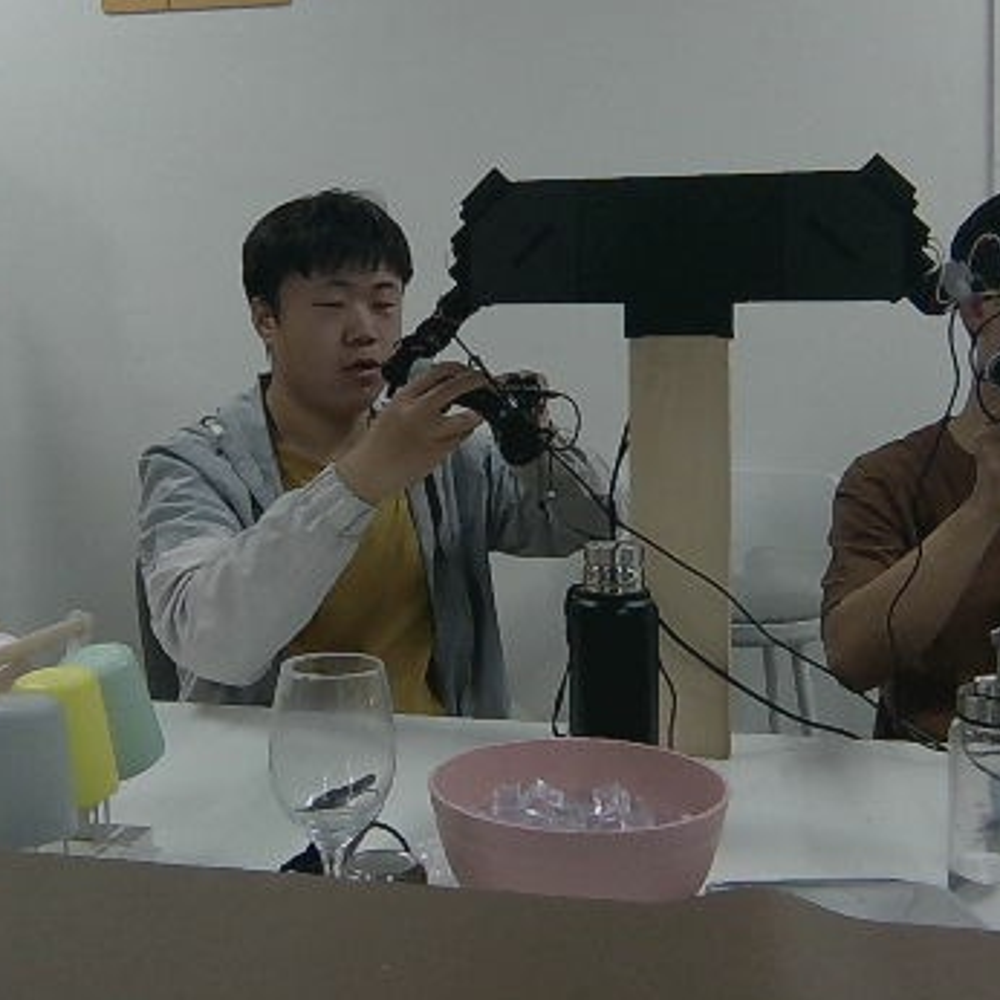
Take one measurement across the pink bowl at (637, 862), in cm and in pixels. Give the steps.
Physical size ≈ 17.5 cm
Edges: (435, 807), (721, 827)
Size in pixels = √((721 - 435)² + (827 - 807)²) = 287 px
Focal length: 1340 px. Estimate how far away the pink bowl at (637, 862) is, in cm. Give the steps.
Distance from the camera = focal length × physical size / size in pixels = 1340 × 17.5 / 287 = 81.7 cm
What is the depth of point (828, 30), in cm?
249.3
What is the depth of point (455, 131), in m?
2.621
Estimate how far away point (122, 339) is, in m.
2.738
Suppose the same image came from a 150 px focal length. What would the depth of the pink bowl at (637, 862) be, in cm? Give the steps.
Distance from the camera = focal length × physical size / size in pixels = 150 × 17.5 / 287 = 9.1 cm
